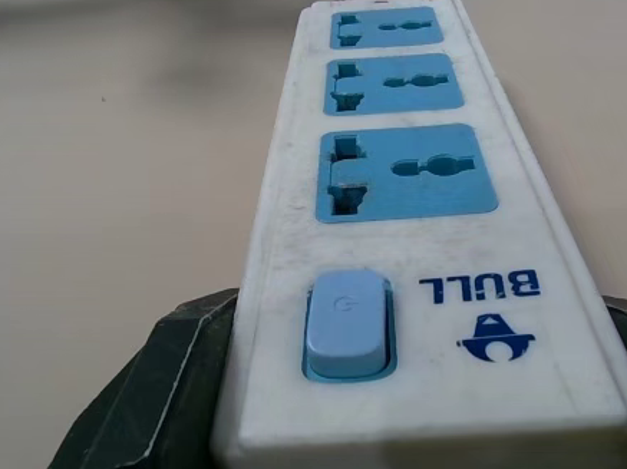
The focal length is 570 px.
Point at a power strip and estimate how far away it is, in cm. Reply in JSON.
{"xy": [431, 379], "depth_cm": 7.0}
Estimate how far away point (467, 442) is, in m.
0.065
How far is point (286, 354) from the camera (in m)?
0.074
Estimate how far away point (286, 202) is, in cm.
10.2
